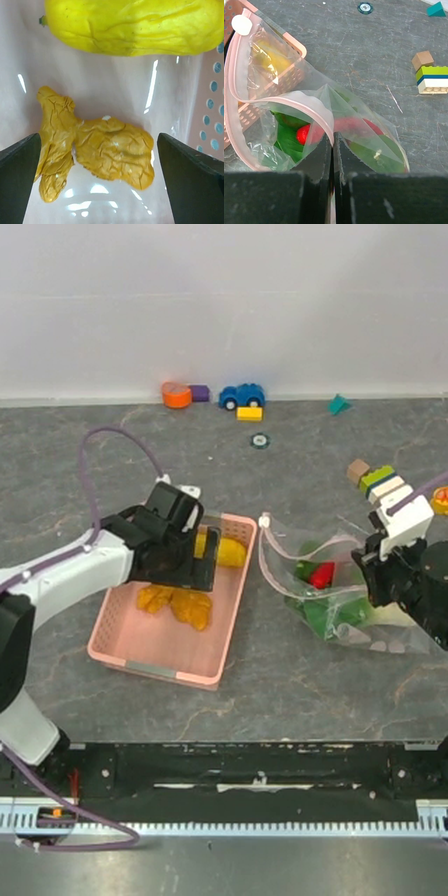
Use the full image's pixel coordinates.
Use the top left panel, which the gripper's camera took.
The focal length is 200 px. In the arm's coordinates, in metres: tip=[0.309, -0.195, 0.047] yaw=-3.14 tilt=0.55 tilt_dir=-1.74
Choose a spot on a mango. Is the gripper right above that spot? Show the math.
Mango: pixel (134, 24)
Where the gripper would land: (96, 126)
Gap right in the image ≈ 0.020 m
Gap up in the image ≈ 0.077 m
Image right, in the arm's axes = (cos(yaw), sin(yaw)) = (cos(-3.14), sin(-3.14)) = (-1.000, -0.002)
Image up, in the arm's axes = (-sin(yaw), cos(yaw)) = (0.002, -1.000)
Move = gap right × image right + gap up × image up = 0.020 × (-1.000, -0.002) + 0.077 × (0.002, -1.000) = (-0.020, -0.077) m
New position = tip + move = (0.309, -0.195) + (-0.020, -0.077) = (0.289, -0.272) m
Distance to move = √((-0.020)² + (-0.077)²) = 0.080 m
Lined up (within 0.02 m)? 0.080 ≥ 0.02, so no
